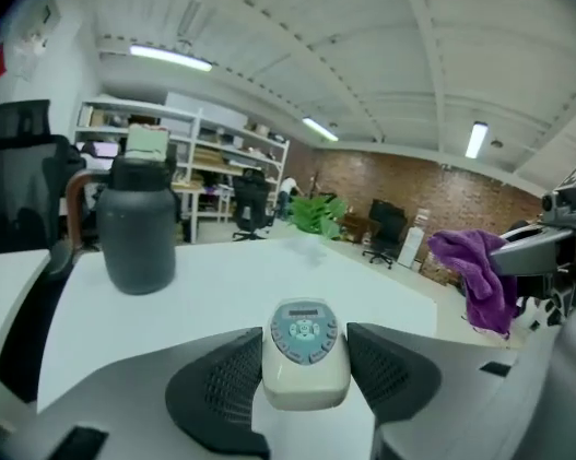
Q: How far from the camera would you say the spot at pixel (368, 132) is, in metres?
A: 3.629
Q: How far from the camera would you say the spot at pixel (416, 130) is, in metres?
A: 2.624
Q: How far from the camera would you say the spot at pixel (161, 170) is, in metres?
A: 0.234
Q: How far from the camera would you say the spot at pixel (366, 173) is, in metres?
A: 3.989
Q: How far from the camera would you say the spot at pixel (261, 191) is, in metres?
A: 1.931
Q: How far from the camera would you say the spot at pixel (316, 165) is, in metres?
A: 5.059
